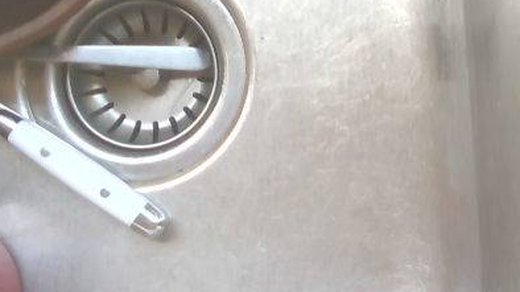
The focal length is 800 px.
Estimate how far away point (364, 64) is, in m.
0.413
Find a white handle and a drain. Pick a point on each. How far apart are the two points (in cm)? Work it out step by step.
White handle: pixel (102, 188), depth ~ 40.6 cm
Drain: pixel (143, 109), depth ~ 42.2 cm
Difference across the image ~ 4.2 cm
Depth difference = 42.2 - 40.6 = 1.6 cm
Distance = sqrt(difference across the image**2 + depth difference**2) = sqrt(4.2**2 + 1.6**2) = 4.5 cm
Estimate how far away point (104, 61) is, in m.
0.420
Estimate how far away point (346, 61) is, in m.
0.414
